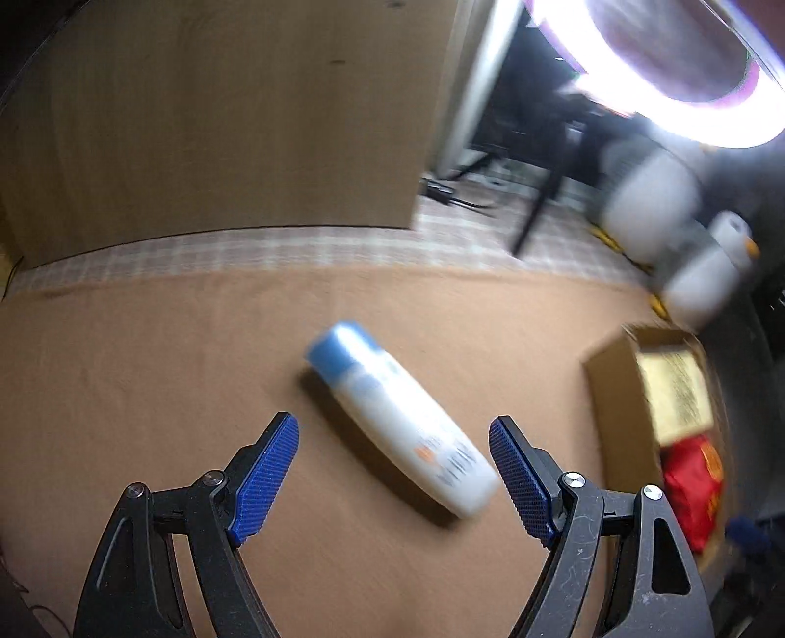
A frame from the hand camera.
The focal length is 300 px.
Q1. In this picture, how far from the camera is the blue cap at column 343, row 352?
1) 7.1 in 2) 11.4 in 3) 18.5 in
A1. 1) 7.1 in

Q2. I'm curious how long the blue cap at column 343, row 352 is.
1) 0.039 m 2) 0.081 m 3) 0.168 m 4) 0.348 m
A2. 1) 0.039 m

